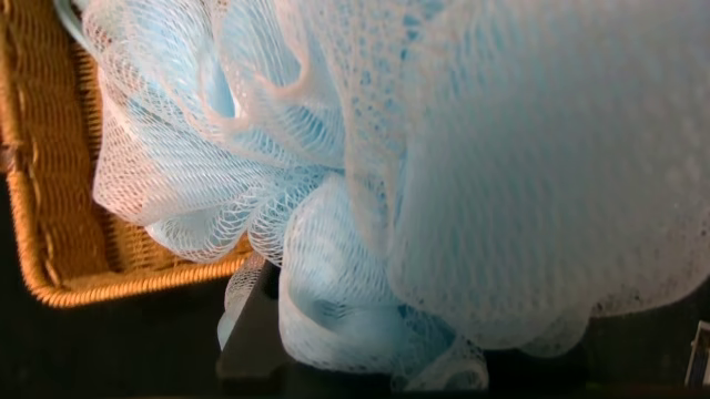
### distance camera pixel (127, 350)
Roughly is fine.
11 in

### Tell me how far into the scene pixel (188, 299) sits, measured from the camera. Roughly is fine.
11 in

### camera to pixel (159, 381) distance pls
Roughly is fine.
11 in

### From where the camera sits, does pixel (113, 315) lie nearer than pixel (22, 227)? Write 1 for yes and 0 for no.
0

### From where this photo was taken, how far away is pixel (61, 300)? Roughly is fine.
8 in

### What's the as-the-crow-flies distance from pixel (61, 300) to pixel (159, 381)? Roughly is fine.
4 in

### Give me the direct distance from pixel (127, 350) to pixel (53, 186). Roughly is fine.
5 in

